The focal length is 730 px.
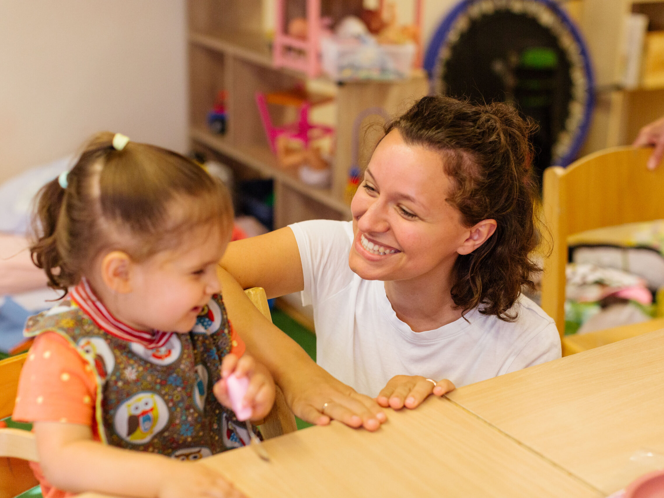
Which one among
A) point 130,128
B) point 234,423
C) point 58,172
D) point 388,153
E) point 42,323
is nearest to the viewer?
point 42,323

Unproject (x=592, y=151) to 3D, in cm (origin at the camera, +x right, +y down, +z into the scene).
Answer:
(134, -50, 371)

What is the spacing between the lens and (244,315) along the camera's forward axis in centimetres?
103

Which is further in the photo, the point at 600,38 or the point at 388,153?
the point at 600,38

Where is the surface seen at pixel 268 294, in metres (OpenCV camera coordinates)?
(-0.11, 0.08, 1.26)

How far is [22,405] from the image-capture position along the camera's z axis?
73 centimetres

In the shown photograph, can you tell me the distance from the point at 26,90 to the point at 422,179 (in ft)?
7.73

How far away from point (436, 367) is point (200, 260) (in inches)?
21.8

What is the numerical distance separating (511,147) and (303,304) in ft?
1.51

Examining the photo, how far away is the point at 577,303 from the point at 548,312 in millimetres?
1039

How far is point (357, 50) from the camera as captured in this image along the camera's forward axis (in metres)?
2.27

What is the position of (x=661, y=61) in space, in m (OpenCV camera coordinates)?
(1.53, -0.87, 3.34)

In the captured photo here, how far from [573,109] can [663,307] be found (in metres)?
1.31

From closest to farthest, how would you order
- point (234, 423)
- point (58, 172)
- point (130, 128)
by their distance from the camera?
point (234, 423), point (58, 172), point (130, 128)

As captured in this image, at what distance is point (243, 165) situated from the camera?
3.41m

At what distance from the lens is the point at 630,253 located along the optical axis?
276cm

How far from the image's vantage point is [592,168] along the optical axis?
1522 millimetres

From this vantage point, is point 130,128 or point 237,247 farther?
point 130,128

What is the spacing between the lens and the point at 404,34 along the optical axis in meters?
2.43

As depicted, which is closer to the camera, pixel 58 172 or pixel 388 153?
pixel 388 153

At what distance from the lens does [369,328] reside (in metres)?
1.24

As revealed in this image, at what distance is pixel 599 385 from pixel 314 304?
550mm

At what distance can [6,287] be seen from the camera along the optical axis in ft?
7.65
